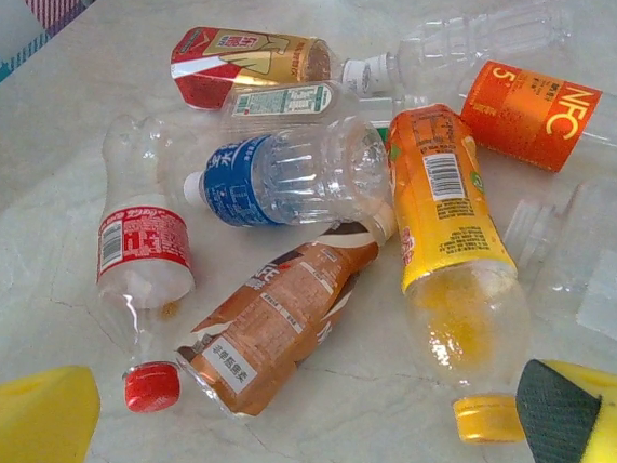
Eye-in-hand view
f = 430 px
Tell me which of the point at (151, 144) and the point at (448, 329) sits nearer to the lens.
The point at (448, 329)
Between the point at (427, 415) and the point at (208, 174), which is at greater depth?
The point at (208, 174)
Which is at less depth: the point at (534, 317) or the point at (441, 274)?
The point at (441, 274)
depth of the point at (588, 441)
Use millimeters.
73mm
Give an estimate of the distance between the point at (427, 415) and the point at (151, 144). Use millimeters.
334mm
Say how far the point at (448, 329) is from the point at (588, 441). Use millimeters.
144mm
